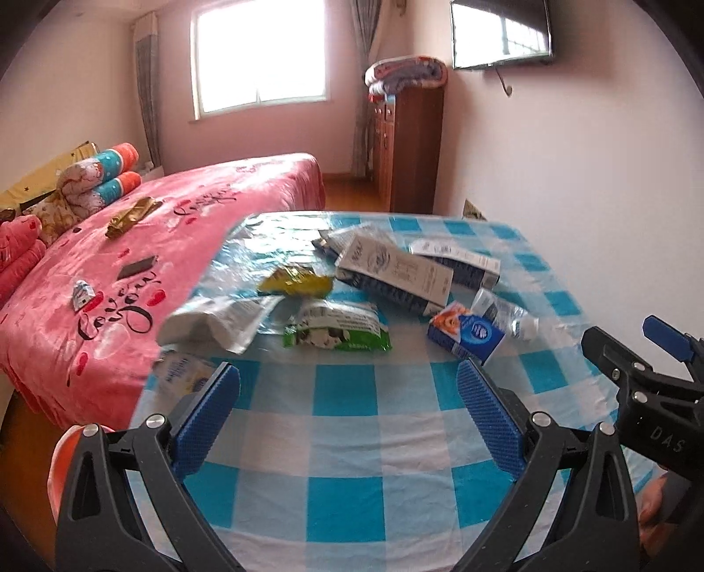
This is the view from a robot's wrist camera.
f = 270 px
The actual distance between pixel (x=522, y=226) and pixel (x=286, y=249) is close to 83.8 cm.
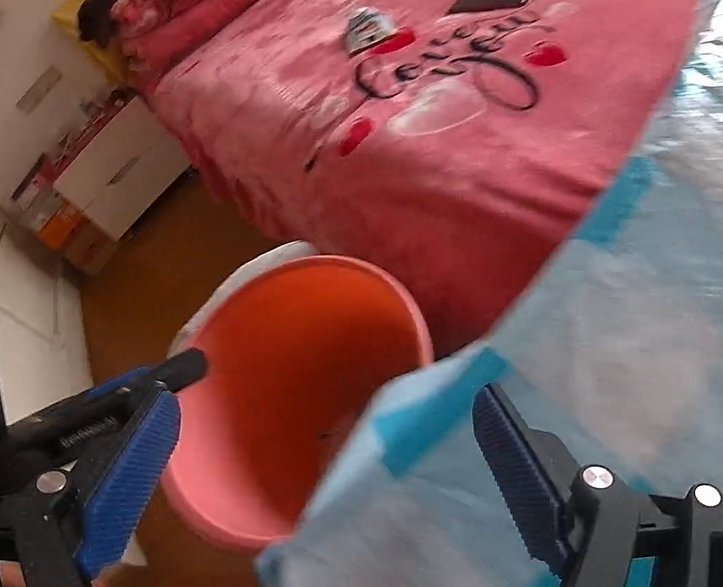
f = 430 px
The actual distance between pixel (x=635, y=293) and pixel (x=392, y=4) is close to 78.2 cm.
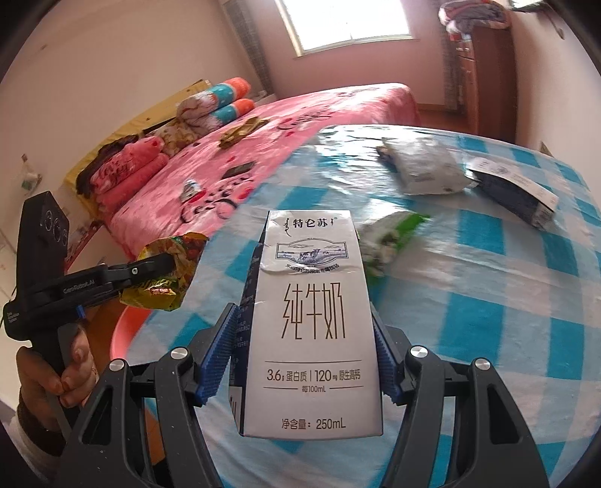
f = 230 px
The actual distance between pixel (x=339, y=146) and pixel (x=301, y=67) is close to 280.0 cm.
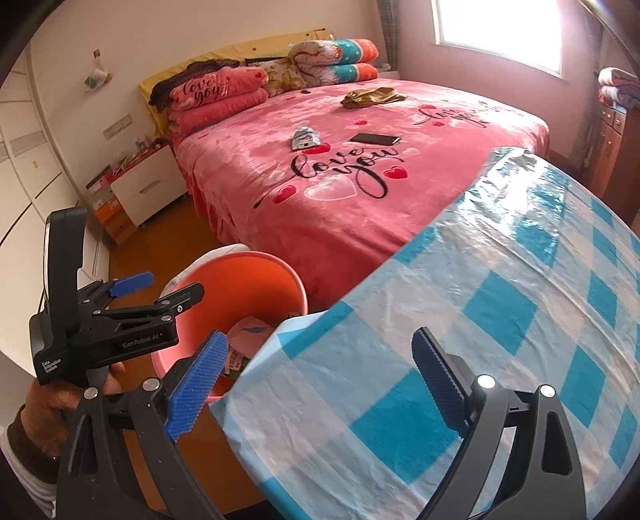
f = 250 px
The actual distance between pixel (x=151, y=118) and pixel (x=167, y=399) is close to 212.7 cm.
